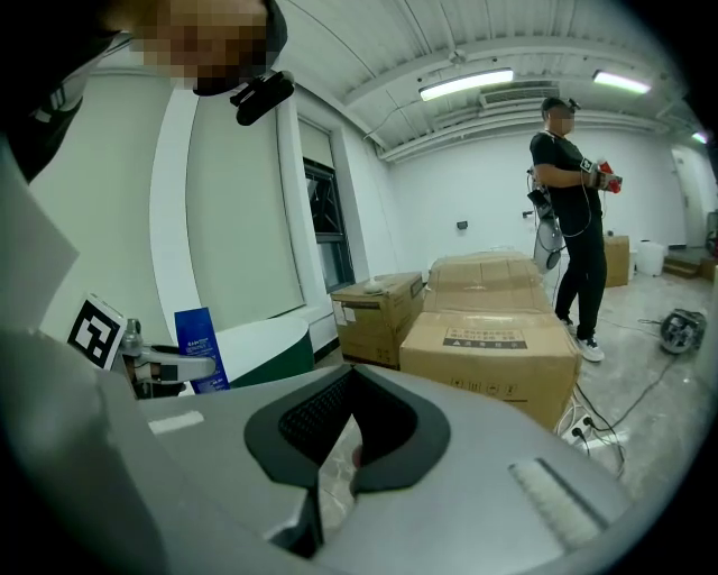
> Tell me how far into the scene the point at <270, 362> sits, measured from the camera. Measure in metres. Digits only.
0.418
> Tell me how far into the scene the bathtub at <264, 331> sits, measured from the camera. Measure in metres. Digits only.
0.724
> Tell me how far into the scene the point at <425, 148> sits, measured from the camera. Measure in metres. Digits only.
2.319
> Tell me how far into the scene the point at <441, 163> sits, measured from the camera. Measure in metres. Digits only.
2.319
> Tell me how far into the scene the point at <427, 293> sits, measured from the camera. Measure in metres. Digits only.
0.776
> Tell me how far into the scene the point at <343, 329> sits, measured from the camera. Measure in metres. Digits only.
1.142
